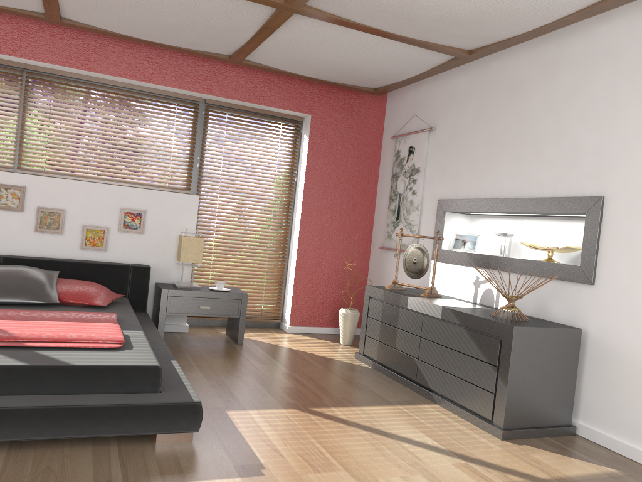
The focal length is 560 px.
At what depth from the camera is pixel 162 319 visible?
4355mm

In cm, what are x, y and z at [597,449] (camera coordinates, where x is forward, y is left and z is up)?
(297, -148, -111)

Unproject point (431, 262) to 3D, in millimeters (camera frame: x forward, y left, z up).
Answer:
(4675, -930, -182)

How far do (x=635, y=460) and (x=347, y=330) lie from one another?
8.45 ft

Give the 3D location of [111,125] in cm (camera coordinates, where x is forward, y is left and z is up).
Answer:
(480, 181, 99)

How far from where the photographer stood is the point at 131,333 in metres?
3.16

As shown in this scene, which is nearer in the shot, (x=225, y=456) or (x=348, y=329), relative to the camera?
(x=225, y=456)

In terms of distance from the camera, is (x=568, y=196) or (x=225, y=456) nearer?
(x=225, y=456)

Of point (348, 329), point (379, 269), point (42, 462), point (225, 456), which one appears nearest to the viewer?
point (42, 462)

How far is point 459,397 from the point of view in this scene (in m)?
3.33

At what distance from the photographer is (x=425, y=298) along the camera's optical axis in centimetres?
394

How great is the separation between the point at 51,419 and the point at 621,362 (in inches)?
111

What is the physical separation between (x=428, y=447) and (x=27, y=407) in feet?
5.94

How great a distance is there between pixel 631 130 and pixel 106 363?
2967 millimetres

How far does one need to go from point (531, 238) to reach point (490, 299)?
1.74 feet

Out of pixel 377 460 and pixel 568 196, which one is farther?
pixel 568 196

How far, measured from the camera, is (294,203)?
5.53m

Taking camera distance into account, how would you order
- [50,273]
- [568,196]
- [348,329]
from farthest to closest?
[348,329] > [50,273] > [568,196]

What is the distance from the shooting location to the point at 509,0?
297 centimetres

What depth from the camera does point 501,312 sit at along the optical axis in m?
3.29

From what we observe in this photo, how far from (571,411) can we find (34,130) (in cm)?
445

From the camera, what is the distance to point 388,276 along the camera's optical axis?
530cm

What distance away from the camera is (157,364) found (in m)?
2.57
